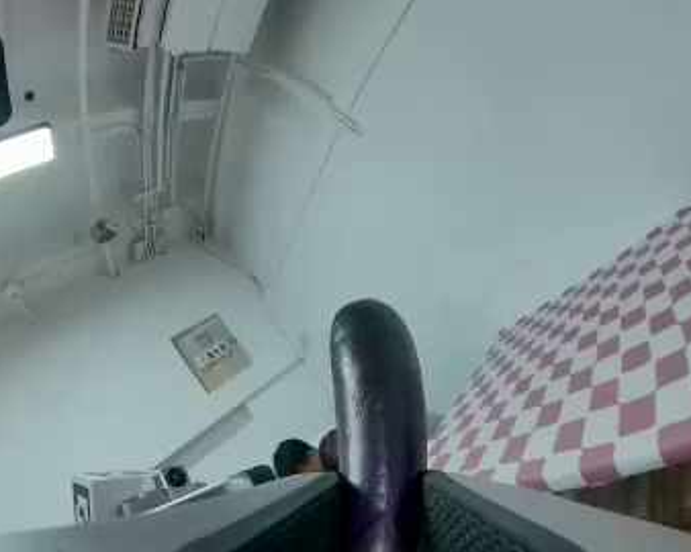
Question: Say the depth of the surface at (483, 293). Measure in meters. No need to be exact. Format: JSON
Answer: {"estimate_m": 1.40}

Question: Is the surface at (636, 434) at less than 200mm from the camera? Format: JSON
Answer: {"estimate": false}

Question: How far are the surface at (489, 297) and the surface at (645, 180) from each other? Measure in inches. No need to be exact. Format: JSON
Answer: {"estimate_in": 33}

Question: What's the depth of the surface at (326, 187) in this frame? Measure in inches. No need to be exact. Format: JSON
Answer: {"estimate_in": 72}

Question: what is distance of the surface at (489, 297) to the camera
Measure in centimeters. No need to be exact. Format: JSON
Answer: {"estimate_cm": 138}

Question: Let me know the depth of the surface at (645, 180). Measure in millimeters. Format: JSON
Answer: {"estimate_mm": 789}

